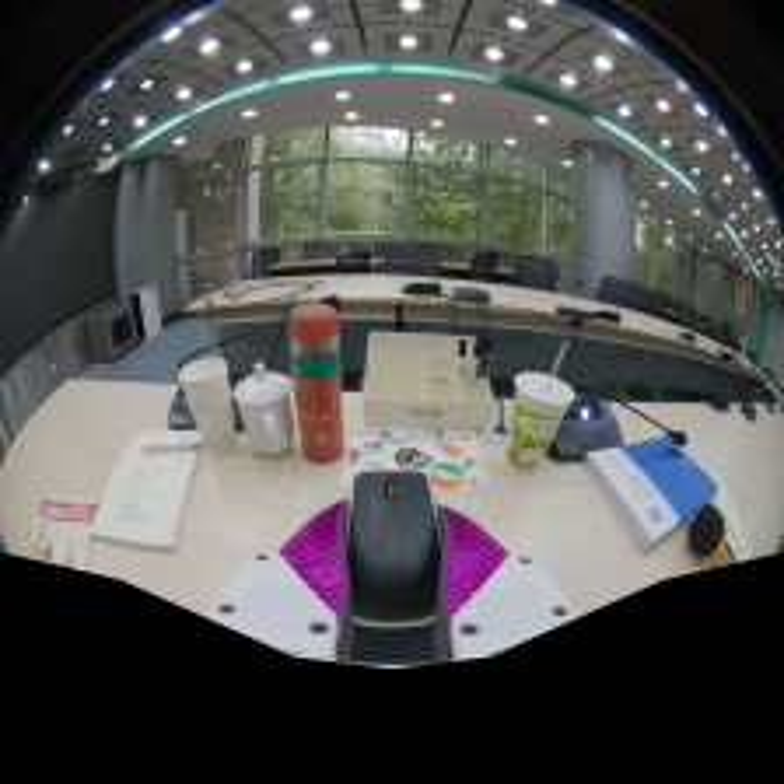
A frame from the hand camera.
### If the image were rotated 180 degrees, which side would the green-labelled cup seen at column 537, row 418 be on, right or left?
Left

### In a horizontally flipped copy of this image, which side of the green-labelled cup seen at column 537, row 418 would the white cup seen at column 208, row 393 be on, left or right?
Right

